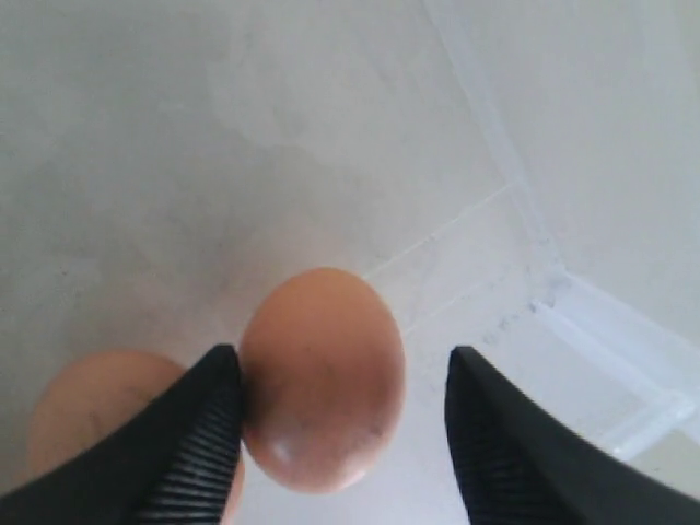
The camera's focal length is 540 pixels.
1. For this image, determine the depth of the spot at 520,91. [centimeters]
Depth: 16.7 cm.
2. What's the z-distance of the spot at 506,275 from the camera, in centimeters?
About 18.5 cm from the camera.
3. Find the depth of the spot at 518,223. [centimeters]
Approximately 18.1 cm.
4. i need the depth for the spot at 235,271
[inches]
6.0 in, roughly.
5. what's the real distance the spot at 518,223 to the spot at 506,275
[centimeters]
About 1.8 cm.
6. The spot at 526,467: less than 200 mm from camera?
Yes.
